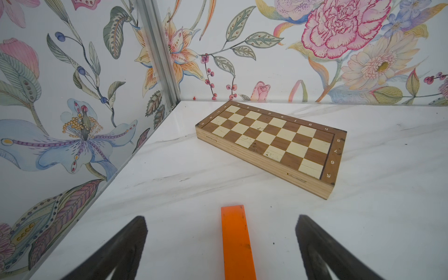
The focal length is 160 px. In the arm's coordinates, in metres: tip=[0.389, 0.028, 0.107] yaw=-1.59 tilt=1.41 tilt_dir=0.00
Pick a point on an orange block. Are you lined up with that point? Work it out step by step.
Orange block: pixel (236, 242)
Where the gripper would land if lowered vertically: (230, 273)
Offset right in the image ≈ 0.007 m
Offset up in the image ≈ 0.024 m
Image right, in the arm's axes = (cos(yaw), sin(yaw)) = (cos(-1.59), sin(-1.59)) = (-0.019, -1.000)
Image up, in the arm's axes = (-sin(yaw), cos(yaw)) = (1.000, -0.019)
Move = offset right · image right + offset up · image up = 0.007 · (-0.019, -1.000) + 0.024 · (1.000, -0.019) = (0.024, -0.007) m
Target = tip + move = (0.389, 0.028) + (0.024, -0.007) = (0.413, 0.021) m
Length of the move = √(0.024² + (-0.007)²) = 0.025 m
Lined up (within 0.02 m)? 0.025 ≥ 0.02, so no
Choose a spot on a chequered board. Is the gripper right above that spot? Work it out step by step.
Chequered board: pixel (269, 141)
Where the gripper would land if lowered vertically: (230, 273)
Offset right in the image ≈ 0.072 m
Offset up in the image ≈ 0.156 m
Image right, in the arm's axes = (cos(yaw), sin(yaw)) = (cos(-1.59), sin(-1.59)) = (-0.019, -1.000)
Image up, in the arm's axes = (-sin(yaw), cos(yaw)) = (1.000, -0.019)
Move = offset right · image right + offset up · image up = 0.072 · (-0.019, -1.000) + 0.156 · (1.000, -0.019) = (0.155, -0.075) m
Target = tip + move = (0.389, 0.028) + (0.155, -0.075) = (0.544, -0.047) m
Length of the move = √(0.155² + (-0.075)²) = 0.172 m
Lined up (within 0.02 m)? 0.172 ≥ 0.02, so no
